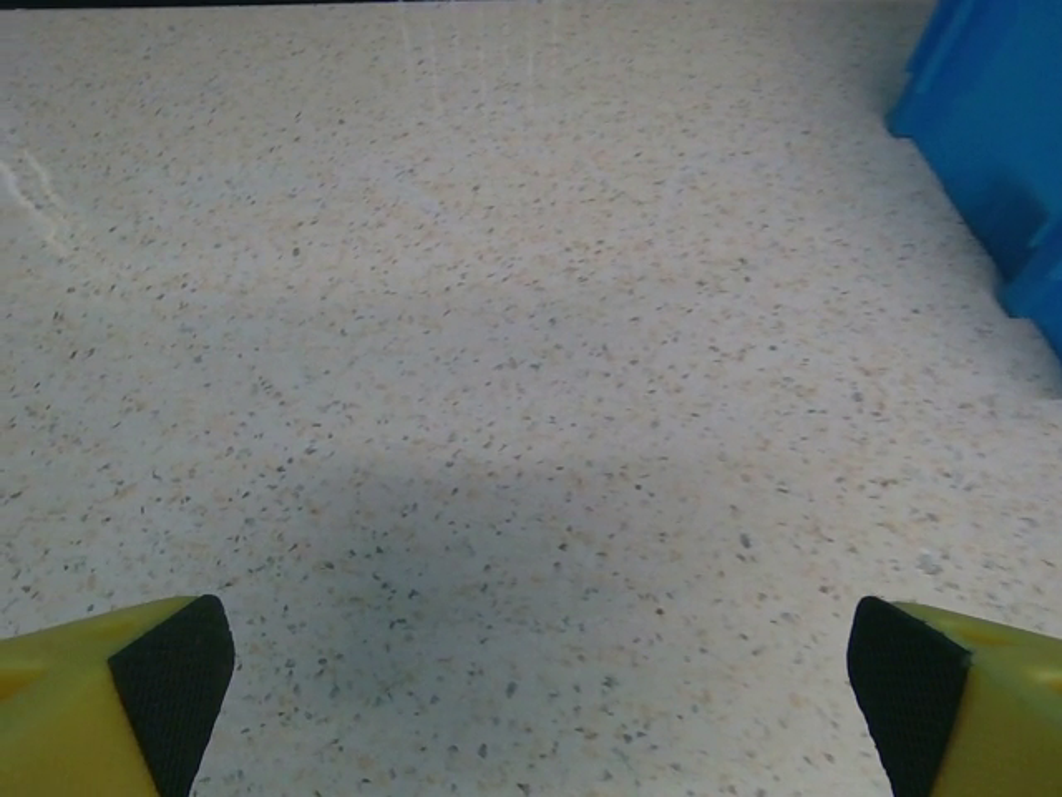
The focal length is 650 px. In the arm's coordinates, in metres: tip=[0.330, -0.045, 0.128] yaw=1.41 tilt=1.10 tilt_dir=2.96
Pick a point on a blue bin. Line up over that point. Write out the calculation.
Blue bin: at (979, 107)
Where the gripper would land: (523, 751)
Offset right in the picture ~ 0.216 m
Offset up in the picture ~ 0.274 m
Picture right, in the arm's axes = (cos(yaw), sin(yaw)) = (cos(1.41), sin(1.41)) = (0.160, 0.987)
Picture up, in the arm's axes = (-sin(yaw), cos(yaw)) = (-0.987, 0.160)
Move = offset right * picture right + offset up * picture up = 0.216 * (0.160, 0.987) + 0.274 * (-0.987, 0.160) = (-0.236, 0.257) m
New position = tip + move = (0.330, -0.045) + (-0.236, 0.257) = (0.094, 0.212) m
Length of the move = sqrt((-0.236)**2 + 0.257**2) = 0.349 m
Lined up already (within 0.02 m)? 0.349 >= 0.02, so no
